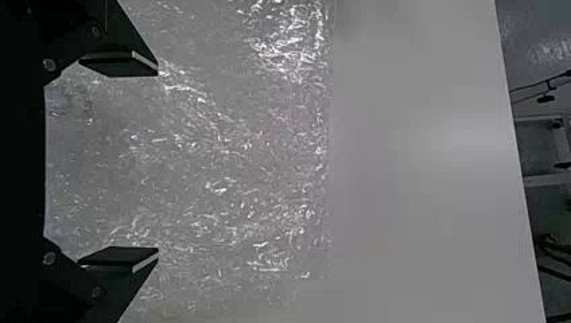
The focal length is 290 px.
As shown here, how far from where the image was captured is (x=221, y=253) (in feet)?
0.69

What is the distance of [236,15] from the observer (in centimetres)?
24.3

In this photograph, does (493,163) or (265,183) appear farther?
(493,163)

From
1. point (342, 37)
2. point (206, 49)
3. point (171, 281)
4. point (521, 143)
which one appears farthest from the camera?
point (521, 143)

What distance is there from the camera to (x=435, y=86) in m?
0.32

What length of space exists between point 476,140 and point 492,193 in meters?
0.06

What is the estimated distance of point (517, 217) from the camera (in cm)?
33.1

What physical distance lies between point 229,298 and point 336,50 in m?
0.24

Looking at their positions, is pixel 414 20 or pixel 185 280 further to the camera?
pixel 414 20

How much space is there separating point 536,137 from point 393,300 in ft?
5.94

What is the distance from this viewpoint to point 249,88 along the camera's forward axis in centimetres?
23.7

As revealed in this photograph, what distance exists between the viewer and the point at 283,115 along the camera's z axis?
0.24 m

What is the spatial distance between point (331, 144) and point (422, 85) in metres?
0.14

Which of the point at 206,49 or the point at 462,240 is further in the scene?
the point at 462,240

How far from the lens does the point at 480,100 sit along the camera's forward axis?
1.124ft

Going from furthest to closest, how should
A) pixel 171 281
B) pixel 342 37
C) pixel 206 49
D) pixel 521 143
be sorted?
pixel 521 143 → pixel 342 37 → pixel 206 49 → pixel 171 281

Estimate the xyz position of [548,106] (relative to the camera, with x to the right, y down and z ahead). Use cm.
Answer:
(142.2, -29.3, 159.1)

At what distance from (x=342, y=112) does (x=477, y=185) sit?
0.18 metres

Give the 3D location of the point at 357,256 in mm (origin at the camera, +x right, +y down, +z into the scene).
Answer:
(60, 85, 257)

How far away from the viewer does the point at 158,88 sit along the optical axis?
0.22 meters

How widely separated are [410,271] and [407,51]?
0.748ft

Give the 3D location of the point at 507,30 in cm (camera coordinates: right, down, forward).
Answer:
(126.2, -75.7, 168.2)

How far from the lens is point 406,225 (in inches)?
11.00
